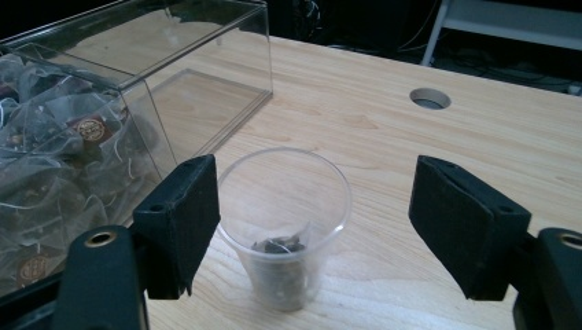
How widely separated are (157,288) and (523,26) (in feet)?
6.24

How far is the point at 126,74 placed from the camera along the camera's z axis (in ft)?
0.69

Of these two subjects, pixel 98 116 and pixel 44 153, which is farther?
pixel 98 116

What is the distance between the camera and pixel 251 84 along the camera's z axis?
334 millimetres

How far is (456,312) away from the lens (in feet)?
0.64

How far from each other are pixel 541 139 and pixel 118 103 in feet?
1.33

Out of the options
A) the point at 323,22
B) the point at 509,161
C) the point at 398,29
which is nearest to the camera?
the point at 509,161

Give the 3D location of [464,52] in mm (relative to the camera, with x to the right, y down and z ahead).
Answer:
(1100, -705, 1871)

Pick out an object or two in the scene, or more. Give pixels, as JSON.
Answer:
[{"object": "clear plastic cup", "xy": [284, 227]}, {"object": "clear box", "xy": [137, 83]}]

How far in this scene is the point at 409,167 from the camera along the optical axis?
0.957 feet

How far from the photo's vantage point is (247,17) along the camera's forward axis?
0.29 meters

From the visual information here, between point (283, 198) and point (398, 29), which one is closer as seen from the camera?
point (283, 198)

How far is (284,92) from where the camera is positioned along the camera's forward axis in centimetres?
39.1

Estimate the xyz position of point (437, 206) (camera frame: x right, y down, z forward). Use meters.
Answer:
(0.043, 0.012, 0.086)

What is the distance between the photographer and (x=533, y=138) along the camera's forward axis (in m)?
0.32

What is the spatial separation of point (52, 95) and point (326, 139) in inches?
9.19

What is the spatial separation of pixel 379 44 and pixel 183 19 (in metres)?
1.51

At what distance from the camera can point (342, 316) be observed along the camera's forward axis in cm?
19.6
